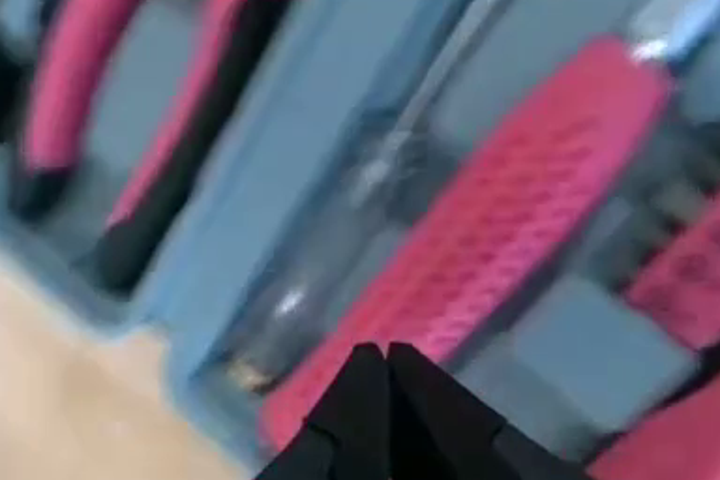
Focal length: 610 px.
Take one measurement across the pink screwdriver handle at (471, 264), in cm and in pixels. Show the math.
Real span ≈ 2.9 cm
Edge pixels: (418, 220), (519, 304)
Apparent span = √((519 − 418)² + (304 − 220)²) = 131 px
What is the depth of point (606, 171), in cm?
11.4
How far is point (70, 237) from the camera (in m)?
0.168
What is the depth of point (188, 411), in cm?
15.8
